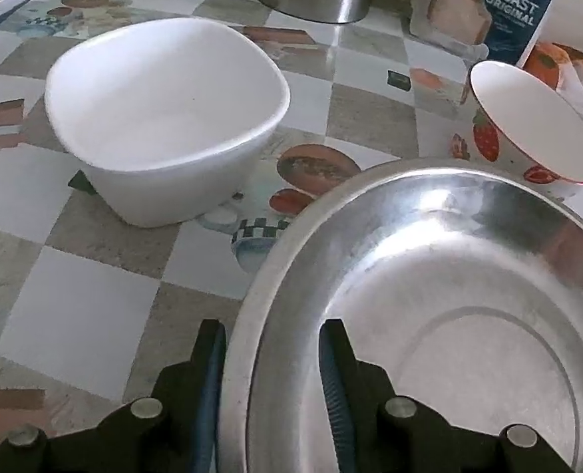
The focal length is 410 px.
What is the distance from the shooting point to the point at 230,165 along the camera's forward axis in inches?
6.87

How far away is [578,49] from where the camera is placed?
0.42m

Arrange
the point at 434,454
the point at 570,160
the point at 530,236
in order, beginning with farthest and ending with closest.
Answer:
the point at 570,160, the point at 530,236, the point at 434,454

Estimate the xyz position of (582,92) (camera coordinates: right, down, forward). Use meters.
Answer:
(0.338, -0.162, 0.360)

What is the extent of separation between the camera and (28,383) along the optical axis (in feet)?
0.48

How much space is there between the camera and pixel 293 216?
22.2 cm

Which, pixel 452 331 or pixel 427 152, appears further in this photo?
pixel 427 152

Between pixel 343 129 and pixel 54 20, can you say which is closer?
pixel 343 129

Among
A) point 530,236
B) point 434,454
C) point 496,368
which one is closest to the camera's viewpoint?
point 434,454

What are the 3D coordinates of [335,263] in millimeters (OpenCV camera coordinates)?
(17, 11, 157)

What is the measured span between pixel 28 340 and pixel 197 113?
165 millimetres

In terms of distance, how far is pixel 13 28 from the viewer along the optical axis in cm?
27.7

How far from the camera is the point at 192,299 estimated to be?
186 millimetres

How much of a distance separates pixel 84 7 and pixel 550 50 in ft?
1.64

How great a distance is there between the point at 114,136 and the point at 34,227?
7.6 centimetres

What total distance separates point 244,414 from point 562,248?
0.18m

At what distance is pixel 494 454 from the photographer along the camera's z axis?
6.8cm

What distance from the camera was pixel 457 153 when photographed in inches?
10.18

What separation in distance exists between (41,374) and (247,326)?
0.11 meters

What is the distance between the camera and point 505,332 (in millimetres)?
174

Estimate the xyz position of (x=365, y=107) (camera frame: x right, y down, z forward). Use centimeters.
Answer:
(5.5, -9.4, 28.5)

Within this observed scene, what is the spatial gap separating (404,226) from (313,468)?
0.11 meters

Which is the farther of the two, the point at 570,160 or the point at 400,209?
the point at 570,160
